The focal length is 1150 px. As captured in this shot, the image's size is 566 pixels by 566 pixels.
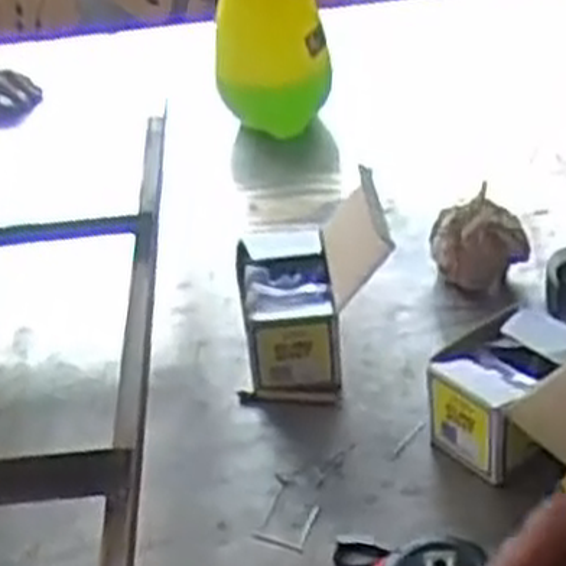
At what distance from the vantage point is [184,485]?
0.927 metres

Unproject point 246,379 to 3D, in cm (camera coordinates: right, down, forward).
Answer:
(-3.2, 8.4, 100.6)

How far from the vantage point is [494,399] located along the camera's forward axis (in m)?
0.856

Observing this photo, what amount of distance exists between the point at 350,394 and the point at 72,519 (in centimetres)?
26.2

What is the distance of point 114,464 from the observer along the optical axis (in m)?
0.821

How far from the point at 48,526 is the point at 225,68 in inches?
24.43

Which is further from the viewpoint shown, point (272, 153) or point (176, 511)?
point (272, 153)

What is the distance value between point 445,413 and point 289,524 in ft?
0.492

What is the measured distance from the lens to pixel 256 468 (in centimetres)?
93.0

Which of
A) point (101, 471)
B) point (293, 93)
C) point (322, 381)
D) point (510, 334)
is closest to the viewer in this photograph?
point (101, 471)

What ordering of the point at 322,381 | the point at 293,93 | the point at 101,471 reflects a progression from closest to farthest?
the point at 101,471 < the point at 322,381 < the point at 293,93

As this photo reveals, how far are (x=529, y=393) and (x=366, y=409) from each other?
6.76 inches

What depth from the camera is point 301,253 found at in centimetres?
104.6

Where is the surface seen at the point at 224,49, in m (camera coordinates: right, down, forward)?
(-0.064, -0.256, 1.309)

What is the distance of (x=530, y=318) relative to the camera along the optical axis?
91.1 centimetres

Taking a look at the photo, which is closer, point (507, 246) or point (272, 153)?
point (507, 246)

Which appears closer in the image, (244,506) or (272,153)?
(244,506)

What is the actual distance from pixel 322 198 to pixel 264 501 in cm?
45.4

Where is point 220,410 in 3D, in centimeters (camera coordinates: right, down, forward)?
(-5.5, 11.1, 99.8)

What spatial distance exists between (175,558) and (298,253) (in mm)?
314

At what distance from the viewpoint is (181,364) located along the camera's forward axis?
1069mm

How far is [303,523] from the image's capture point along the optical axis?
0.873m

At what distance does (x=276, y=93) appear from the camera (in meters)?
1.333
